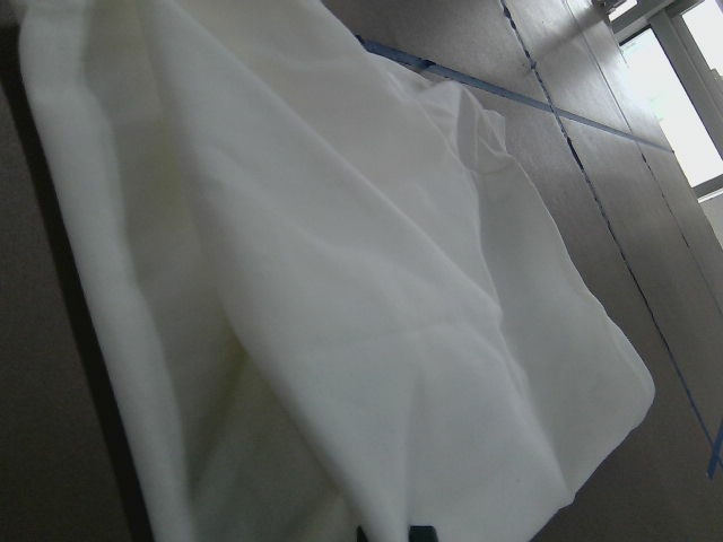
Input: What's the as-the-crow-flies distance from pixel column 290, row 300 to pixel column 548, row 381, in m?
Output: 0.199
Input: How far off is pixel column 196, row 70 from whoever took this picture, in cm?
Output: 16.3
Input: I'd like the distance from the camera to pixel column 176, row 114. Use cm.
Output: 15.6
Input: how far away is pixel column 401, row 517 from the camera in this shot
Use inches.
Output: 5.8
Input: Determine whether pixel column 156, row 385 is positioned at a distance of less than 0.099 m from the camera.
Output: no
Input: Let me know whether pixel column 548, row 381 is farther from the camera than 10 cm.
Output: yes
